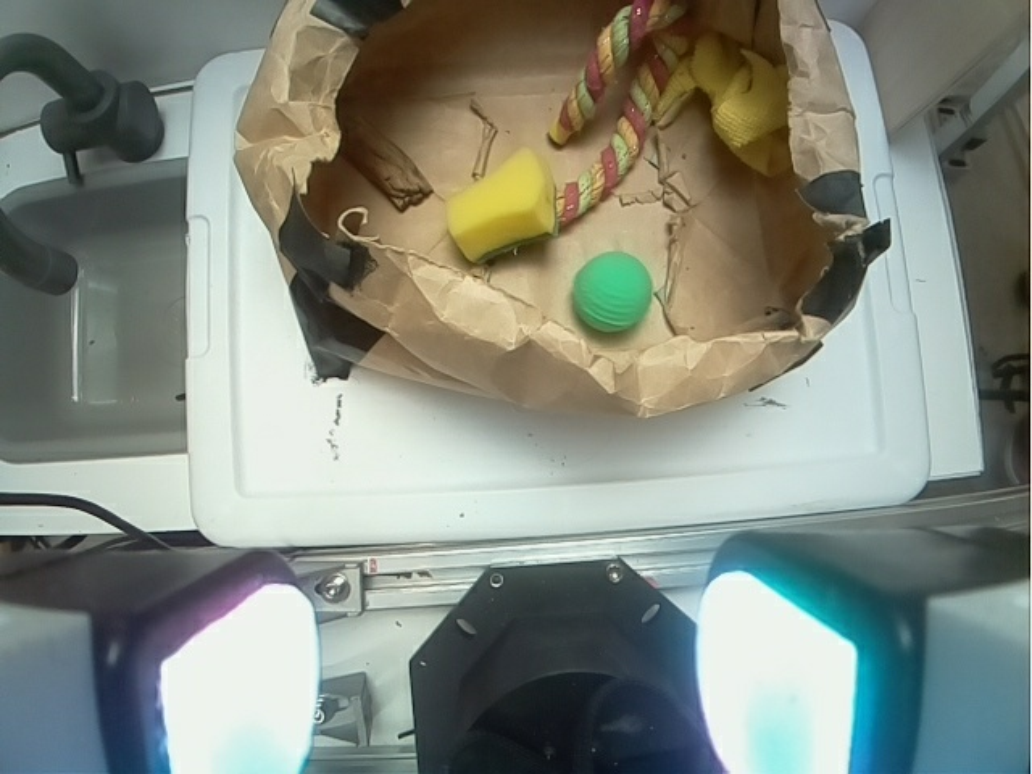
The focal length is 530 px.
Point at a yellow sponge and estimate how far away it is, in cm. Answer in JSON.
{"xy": [507, 210], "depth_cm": 25.8}
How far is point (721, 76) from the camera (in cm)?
26.2
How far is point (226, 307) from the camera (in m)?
0.303
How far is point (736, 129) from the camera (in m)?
0.250
